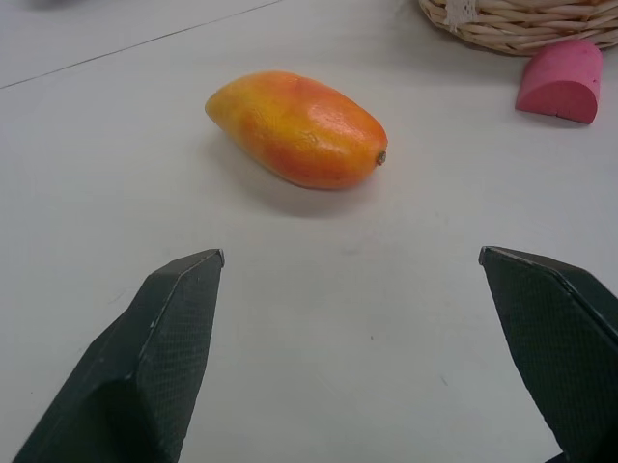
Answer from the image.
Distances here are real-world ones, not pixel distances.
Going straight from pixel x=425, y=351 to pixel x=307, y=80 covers 0.149 m.
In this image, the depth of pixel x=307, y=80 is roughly 0.205 m.
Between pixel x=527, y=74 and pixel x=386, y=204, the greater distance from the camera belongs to pixel x=527, y=74.
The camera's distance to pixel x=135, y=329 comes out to 0.061 m.
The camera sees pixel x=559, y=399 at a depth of 0.070 m.
